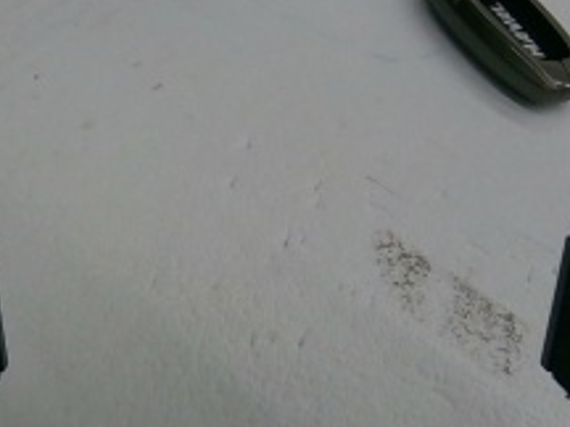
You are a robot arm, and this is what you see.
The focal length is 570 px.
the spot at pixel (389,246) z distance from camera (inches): 7
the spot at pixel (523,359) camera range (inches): 7
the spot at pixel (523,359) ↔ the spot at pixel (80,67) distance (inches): 7
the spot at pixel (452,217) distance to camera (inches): 8
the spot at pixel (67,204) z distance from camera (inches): 7
